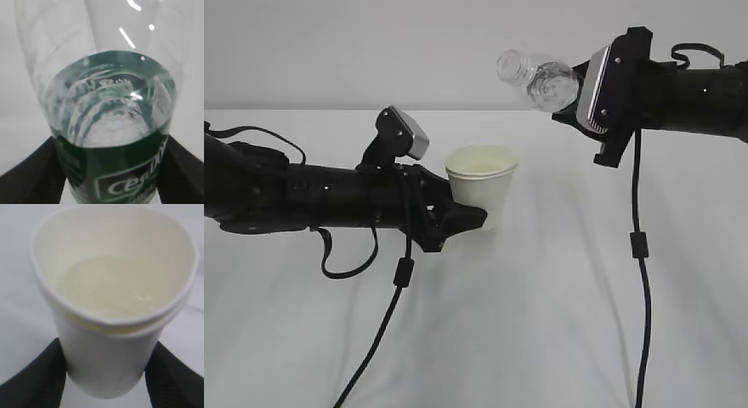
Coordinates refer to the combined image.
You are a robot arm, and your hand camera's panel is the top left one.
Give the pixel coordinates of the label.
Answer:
(122, 173)

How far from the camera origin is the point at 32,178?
0.074 m

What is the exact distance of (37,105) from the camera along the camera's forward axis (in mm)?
338

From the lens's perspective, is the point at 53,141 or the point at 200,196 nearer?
the point at 200,196

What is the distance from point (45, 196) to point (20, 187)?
0.62 inches

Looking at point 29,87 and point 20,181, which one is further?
point 29,87

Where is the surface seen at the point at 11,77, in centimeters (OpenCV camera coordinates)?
(-13.5, -3.6, 32.1)

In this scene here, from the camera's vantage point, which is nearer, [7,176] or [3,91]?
[7,176]

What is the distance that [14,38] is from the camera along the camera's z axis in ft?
1.160

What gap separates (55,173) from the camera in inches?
3.66

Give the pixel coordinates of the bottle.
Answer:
(109, 110)

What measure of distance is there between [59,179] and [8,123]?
223mm

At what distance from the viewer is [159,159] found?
0.101 metres

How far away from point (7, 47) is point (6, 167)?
18.4cm

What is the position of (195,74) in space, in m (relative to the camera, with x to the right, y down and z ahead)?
(0.143, -0.041, 0.313)

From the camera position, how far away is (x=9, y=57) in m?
0.334

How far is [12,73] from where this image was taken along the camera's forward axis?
12.80 inches

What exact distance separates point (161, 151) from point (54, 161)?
0.049 metres

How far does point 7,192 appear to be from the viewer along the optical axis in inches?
2.55
